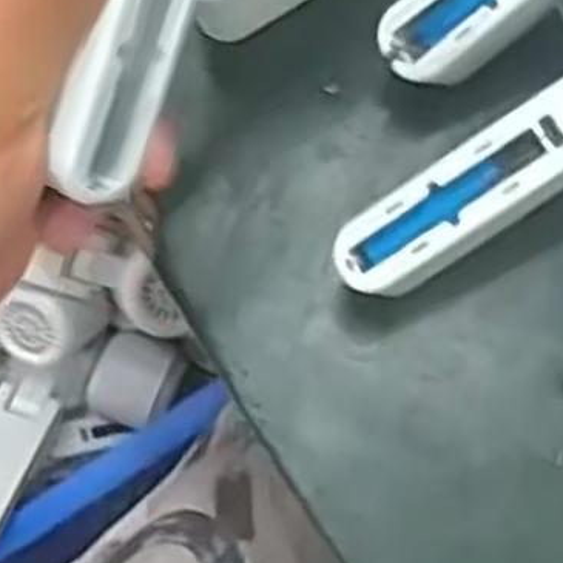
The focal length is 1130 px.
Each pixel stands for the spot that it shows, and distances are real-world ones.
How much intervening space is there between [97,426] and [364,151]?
42.9 centimetres

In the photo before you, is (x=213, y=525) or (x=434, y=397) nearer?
(x=434, y=397)

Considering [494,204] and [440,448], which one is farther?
[440,448]

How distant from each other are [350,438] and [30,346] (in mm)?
382

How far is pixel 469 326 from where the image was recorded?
14.58 inches

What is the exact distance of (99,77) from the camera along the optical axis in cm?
26.3

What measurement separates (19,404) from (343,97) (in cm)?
40.3

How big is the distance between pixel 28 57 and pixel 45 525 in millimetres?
479

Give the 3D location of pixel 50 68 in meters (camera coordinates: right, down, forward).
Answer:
(-0.052, -0.048, 0.258)

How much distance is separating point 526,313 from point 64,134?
0.17m

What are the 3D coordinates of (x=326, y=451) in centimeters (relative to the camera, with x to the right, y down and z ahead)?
(1.5, 5.3, 36.3)

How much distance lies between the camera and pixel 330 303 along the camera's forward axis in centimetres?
37.8

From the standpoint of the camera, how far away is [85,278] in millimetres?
680

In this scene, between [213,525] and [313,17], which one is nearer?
[313,17]

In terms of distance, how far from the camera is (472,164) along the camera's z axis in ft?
1.09

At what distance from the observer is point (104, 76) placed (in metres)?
0.26

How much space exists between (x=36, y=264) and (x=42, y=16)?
432 mm

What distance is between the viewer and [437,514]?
1.178 feet

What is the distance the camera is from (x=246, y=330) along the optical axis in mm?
375

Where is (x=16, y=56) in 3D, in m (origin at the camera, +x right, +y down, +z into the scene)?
(-0.058, -0.050, 0.254)

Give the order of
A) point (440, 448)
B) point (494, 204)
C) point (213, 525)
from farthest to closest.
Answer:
point (213, 525), point (440, 448), point (494, 204)

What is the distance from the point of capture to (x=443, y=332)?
371 millimetres

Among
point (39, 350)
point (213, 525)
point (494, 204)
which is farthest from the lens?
point (39, 350)
